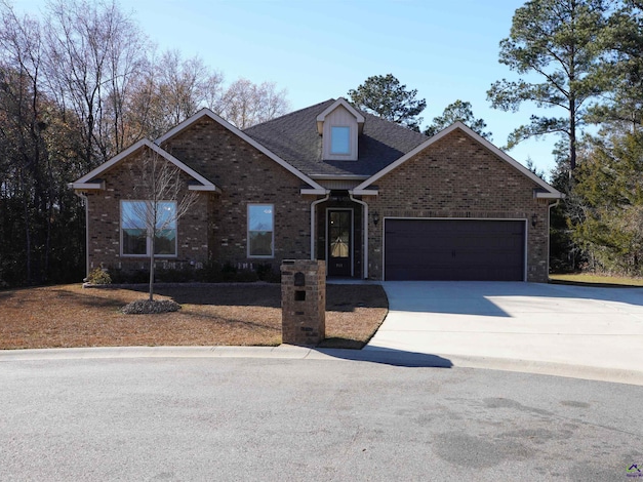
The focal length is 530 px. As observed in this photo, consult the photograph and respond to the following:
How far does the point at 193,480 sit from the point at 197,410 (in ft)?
5.02

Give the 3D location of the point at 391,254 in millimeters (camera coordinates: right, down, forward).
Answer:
(2331, 462, 17574)

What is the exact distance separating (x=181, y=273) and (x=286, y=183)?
4459 mm

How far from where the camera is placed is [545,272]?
1768cm

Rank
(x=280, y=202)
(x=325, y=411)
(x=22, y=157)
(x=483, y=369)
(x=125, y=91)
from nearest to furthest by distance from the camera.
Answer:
(x=325, y=411), (x=483, y=369), (x=280, y=202), (x=22, y=157), (x=125, y=91)

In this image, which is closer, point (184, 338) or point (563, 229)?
point (184, 338)

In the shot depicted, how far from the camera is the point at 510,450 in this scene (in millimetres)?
4191

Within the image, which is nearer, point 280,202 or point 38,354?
point 38,354

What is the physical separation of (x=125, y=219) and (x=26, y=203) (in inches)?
328

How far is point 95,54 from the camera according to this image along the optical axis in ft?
82.2

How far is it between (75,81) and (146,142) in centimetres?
1205

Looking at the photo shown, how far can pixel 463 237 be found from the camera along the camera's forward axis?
17.6 metres

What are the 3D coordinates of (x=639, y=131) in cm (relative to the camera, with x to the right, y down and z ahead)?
(1550, -533, 2569)

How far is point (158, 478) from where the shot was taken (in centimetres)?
368

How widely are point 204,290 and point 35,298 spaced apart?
4.60 m

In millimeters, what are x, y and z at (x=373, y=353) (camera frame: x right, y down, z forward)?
(778, 1671, 7824)

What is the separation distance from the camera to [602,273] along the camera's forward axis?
26773mm

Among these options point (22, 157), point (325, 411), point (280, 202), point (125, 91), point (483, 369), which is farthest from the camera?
point (125, 91)

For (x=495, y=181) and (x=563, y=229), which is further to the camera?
(x=563, y=229)

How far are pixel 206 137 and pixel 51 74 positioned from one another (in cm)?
1117

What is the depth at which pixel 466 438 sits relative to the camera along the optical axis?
4.44 meters

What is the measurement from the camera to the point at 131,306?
39.3 ft

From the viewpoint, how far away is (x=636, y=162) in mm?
24619
